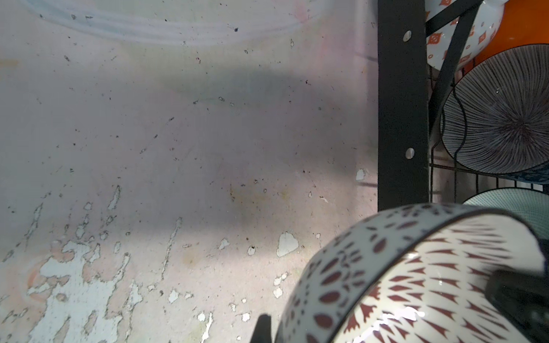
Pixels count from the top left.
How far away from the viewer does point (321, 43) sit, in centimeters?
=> 25.5cm
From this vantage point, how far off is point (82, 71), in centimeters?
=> 18.2cm
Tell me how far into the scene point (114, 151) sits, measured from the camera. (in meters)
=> 0.181m
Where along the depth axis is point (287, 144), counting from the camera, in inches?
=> 9.0in
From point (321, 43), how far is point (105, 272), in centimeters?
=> 26.0cm
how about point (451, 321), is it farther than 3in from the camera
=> Yes
